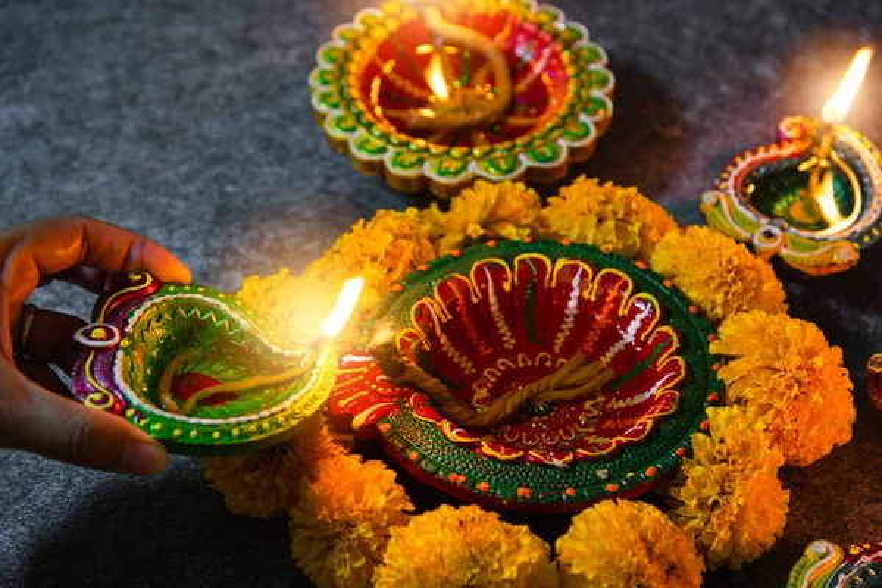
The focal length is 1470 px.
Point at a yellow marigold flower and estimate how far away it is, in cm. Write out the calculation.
Pixel: (731, 490)
Edges: (731, 407), (731, 568)
Apparent size = 568 − 407 = 161 px
Real size ≈ 4.9 cm
Distance = focal length × real size ÷ apparent size = 1470 × 4.9 ÷ 161 = 44.7 cm
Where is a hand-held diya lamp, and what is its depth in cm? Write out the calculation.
Pixel: (202, 366)
Edges: (81, 355), (334, 378)
Apparent size = √((334 − 81)² + (378 − 355)²) = 254 px
Real size ≈ 7.9 cm
Distance = focal length × real size ÷ apparent size = 1470 × 7.9 ÷ 254 = 45.7 cm
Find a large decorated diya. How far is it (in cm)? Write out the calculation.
Pixel: (524, 347)
Edges: (338, 379), (712, 374)
Apparent size = √((712 − 338)² + (379 − 374)²) = 374 px
Real size ≈ 12.6 cm
Distance = focal length × real size ÷ apparent size = 1470 × 12.6 ÷ 374 = 49.5 cm
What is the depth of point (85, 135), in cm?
64.0
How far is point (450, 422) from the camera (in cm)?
47.4
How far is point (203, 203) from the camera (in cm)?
60.7
